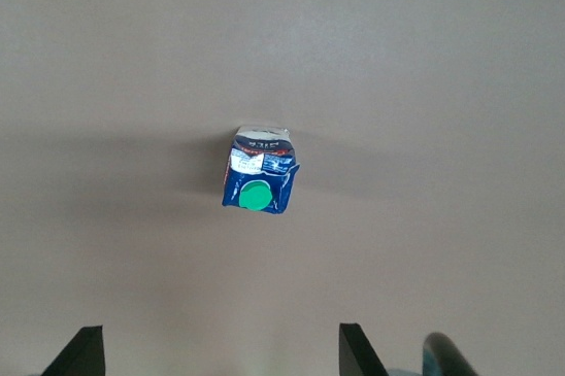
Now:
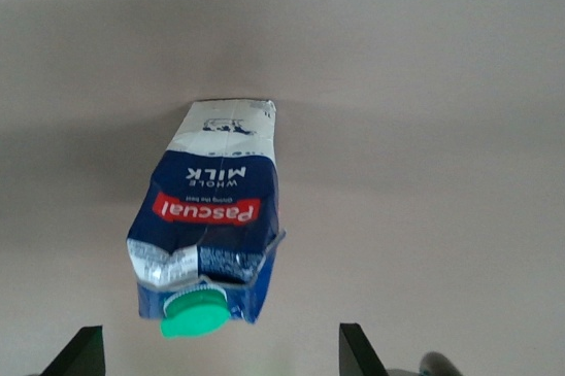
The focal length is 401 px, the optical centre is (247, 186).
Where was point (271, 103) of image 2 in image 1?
[287, 130]
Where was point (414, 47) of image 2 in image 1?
[369, 105]
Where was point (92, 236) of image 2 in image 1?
[157, 214]
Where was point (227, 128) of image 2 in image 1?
[265, 131]
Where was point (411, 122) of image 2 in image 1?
[369, 149]
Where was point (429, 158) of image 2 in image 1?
[380, 173]
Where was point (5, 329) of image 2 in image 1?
[71, 290]
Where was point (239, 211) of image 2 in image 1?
[279, 150]
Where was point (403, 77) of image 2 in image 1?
[363, 121]
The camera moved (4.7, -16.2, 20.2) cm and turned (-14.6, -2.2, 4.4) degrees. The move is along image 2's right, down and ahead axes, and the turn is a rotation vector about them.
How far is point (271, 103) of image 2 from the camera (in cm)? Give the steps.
Match in image 1: (287, 130)
Lens distortion: small
Corrected for the turn = (287, 130) rotated by (14.6, 2.2, -4.4) degrees = (297, 15)
Parallax in y = 15 - 103 = -88 px
Pixels from centre = 15 - 186 = -171 px
Depth = (focal length * move down - pixels from centre * move ahead) / parallax = (401 * (-16.2) - (-171) * 20.2) / (-88) = (-6496.2 - (-3454.2)) / (-88) = -3042 / (-88) = 34.6 cm
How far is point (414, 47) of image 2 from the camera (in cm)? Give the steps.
Match in image 1: (369, 105)
Lens distortion: small
Corrected for the turn = (369, 105) rotated by (14.6, 2.2, -4.4) degrees = (387, -23)
Parallax in y = -23 - 47 = -70 px
Pixels from centre = -23 - 186 = -209 px
Depth = (focal length * move down - pixels from centre * move ahead) / parallax = (401 * (-16.2) - (-209) * 20.2) / (-70) = (-6496.2 - (-4221.8)) / (-70) = -2274.4 / (-70) = 32.5 cm
